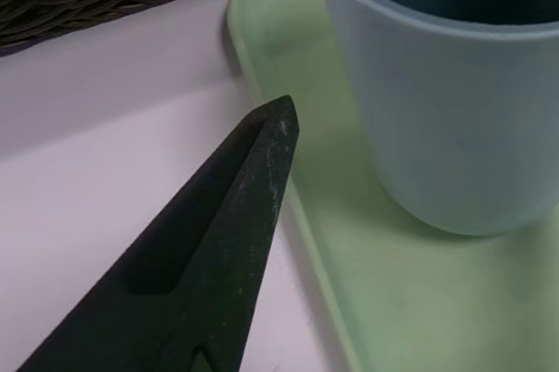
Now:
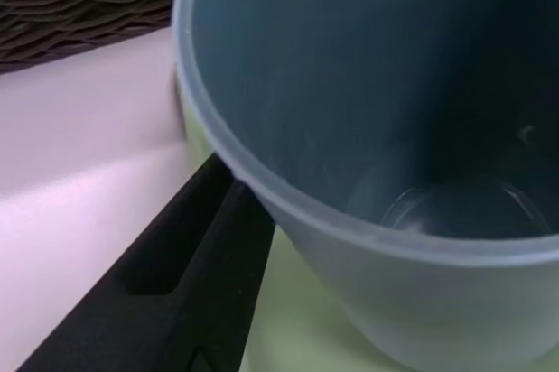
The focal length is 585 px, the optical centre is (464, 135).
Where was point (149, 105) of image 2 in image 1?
[200, 52]
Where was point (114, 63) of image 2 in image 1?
[166, 20]
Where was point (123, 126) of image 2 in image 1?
[180, 70]
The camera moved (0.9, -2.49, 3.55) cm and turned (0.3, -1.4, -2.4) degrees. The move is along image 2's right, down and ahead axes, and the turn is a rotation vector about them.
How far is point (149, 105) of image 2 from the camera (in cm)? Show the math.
In image 1: (200, 52)
Lens distortion: small
Corrected for the turn = (200, 52) rotated by (-0.3, 1.4, 2.4) degrees = (221, 45)
Parallax in x = 221 - 149 = 72 px
Pixels from centre = 221 - 464 = -243 px
Depth = (focal length * move right - pixels from centre * move ahead) / parallax = (585 * 0.9 - (-243) * 3.55) / 72 = (526.5 - (-862.65)) / 72 = 1389.15 / 72 = 19.3 cm
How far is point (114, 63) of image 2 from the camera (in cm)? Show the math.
In image 1: (166, 20)
Lens distortion: small
Corrected for the turn = (166, 20) rotated by (-0.3, 1.4, 2.4) degrees = (189, 13)
Parallax in x = 189 - 114 = 75 px
Pixels from centre = 189 - 464 = -275 px
Depth = (focal length * move right - pixels from centre * move ahead) / parallax = (585 * 0.9 - (-275) * 3.55) / 75 = (526.5 - (-976.25)) / 75 = 1502.75 / 75 = 20.0 cm
